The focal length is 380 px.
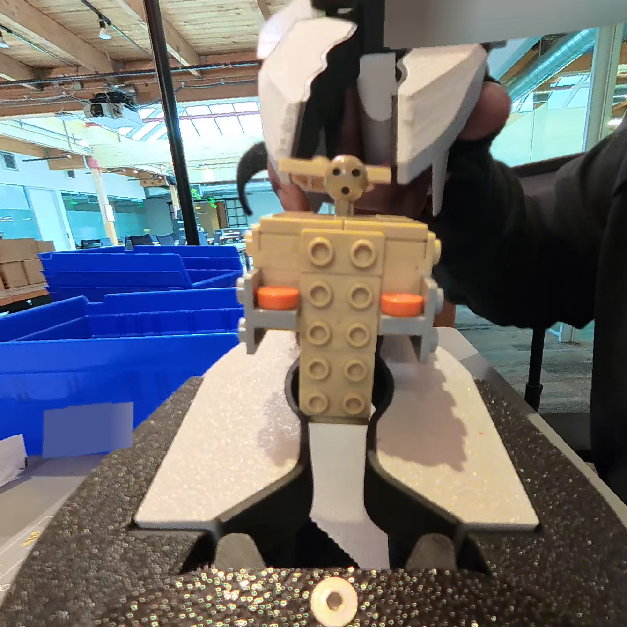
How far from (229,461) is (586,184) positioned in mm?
417

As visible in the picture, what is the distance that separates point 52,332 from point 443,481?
0.500 metres

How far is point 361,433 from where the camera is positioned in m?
0.313

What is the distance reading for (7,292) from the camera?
2228 mm

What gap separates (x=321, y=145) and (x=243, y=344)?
9.4 cm

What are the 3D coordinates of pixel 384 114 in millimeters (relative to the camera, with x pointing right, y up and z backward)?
(36, 97, -194)

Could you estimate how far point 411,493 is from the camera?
0.206 ft

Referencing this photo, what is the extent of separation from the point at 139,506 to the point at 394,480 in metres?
0.044

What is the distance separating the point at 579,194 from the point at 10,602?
44.8 centimetres

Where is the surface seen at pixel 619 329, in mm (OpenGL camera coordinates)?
(229, -12, -265)

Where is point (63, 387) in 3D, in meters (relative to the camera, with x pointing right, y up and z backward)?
(-0.189, -0.058, -0.298)

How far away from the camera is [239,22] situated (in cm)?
486.4

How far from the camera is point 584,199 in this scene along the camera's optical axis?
0.348 m

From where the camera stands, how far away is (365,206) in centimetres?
20.0

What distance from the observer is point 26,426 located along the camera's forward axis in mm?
319

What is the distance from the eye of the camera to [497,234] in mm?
323

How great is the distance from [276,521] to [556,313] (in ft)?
1.419

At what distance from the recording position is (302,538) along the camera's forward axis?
0.202 m
